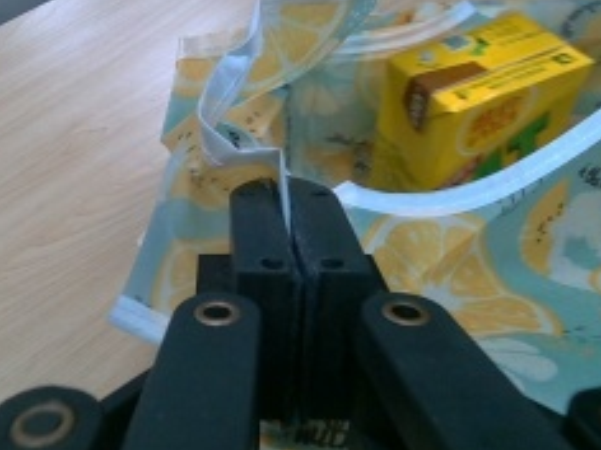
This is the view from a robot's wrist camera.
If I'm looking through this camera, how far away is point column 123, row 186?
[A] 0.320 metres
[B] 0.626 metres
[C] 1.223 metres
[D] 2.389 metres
[A] 0.320 metres
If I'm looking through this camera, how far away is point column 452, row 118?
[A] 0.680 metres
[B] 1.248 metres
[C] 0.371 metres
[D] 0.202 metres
[D] 0.202 metres
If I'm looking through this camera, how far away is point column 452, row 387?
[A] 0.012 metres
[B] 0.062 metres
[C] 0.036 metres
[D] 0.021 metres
[B] 0.062 metres
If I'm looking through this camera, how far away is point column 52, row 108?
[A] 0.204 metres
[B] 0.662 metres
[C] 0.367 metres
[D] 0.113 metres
[C] 0.367 metres
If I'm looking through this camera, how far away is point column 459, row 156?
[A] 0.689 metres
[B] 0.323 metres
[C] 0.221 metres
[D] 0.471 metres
[C] 0.221 metres
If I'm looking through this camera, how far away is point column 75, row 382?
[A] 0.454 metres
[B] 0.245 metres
[B] 0.245 metres
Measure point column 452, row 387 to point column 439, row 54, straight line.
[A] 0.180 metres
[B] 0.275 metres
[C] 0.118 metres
[A] 0.180 metres
